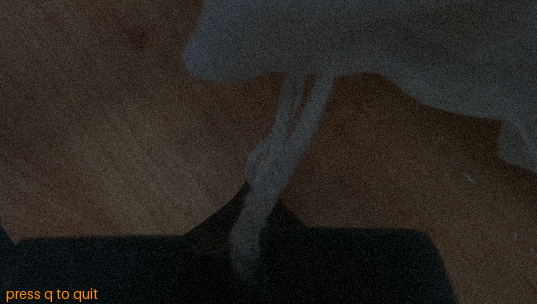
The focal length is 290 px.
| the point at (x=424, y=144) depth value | 16 cm |
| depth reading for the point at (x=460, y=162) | 15 cm |
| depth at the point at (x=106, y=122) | 16 cm |
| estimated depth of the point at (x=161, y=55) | 16 cm |
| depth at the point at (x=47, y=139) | 15 cm |
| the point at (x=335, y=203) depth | 15 cm |
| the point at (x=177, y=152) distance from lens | 15 cm |
